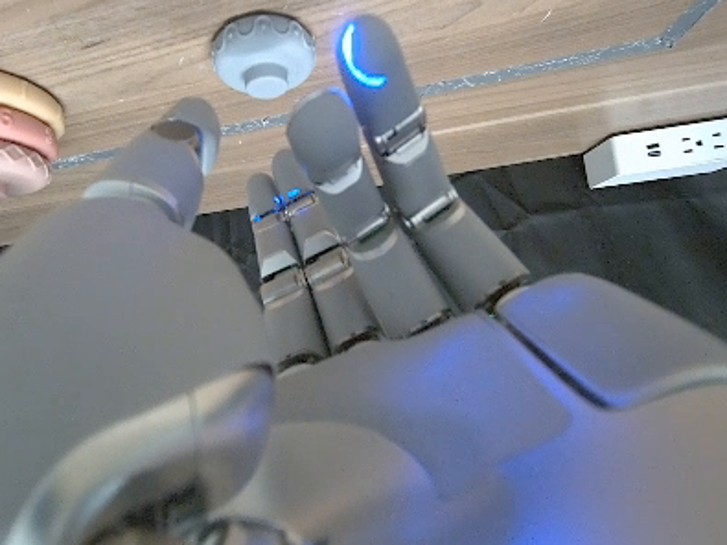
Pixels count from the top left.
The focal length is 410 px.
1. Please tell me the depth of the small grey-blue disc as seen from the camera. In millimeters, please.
222 mm
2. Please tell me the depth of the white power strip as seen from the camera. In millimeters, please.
455 mm
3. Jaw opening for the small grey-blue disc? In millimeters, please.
58 mm
